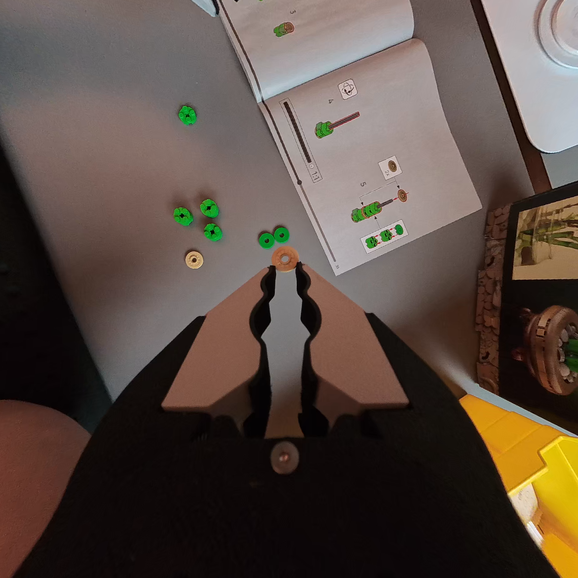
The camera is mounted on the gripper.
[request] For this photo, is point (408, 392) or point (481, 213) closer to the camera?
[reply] point (408, 392)
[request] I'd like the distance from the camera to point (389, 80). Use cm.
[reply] 24.9
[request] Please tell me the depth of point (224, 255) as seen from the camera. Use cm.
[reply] 25.2
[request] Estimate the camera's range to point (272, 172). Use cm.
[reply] 25.2
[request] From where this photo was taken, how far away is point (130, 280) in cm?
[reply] 24.8
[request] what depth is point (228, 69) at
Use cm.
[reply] 24.7
